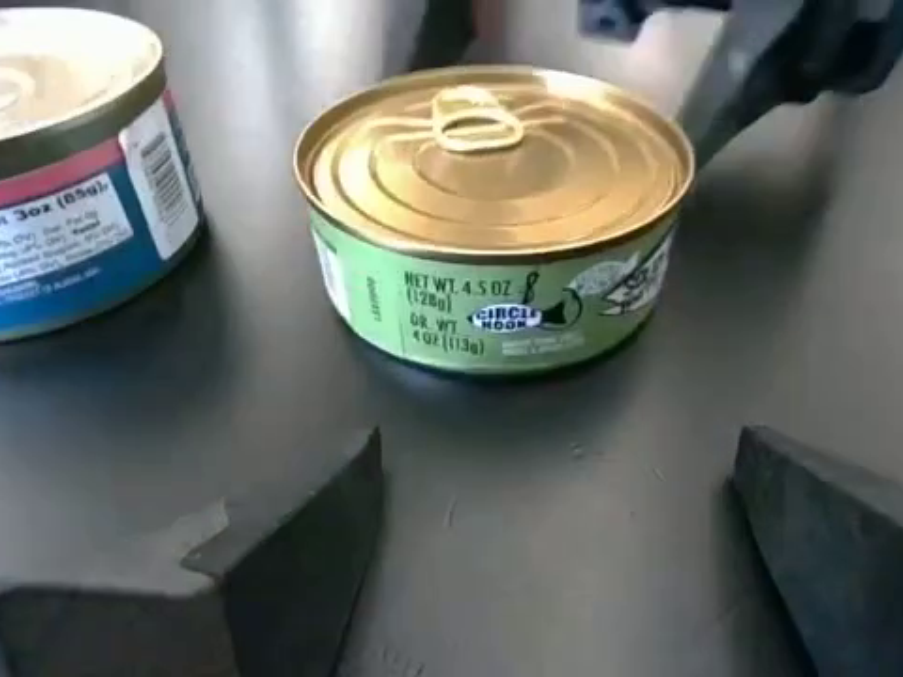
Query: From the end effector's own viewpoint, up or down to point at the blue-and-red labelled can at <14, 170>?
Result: up
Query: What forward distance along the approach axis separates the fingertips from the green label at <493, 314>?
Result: 14 mm
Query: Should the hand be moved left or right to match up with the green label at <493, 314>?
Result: left
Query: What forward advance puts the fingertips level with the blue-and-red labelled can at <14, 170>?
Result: 25 mm
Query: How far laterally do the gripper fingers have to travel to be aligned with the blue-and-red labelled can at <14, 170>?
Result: left by 106 mm
